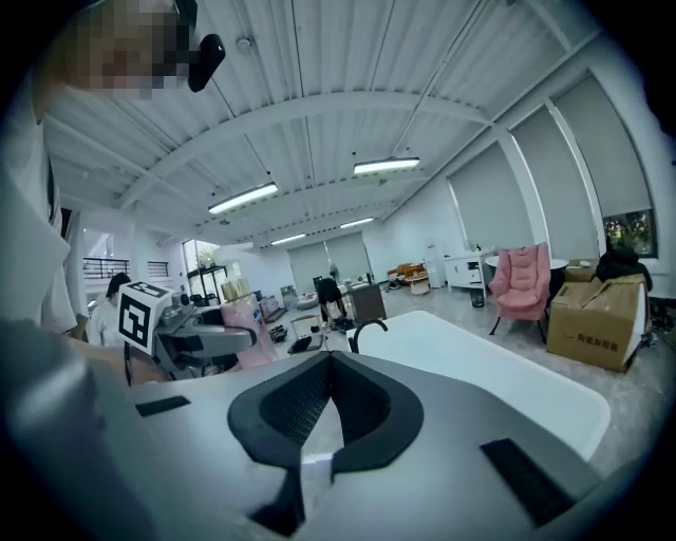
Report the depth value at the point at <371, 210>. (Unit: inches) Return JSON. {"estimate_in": 192.7}
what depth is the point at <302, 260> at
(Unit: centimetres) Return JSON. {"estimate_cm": 557.5}
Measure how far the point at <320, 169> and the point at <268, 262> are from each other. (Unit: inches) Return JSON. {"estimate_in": 158.1}
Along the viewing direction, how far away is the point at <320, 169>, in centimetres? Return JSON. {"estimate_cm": 250.8}
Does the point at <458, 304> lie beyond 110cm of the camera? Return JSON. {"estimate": true}
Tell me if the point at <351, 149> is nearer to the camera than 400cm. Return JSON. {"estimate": true}
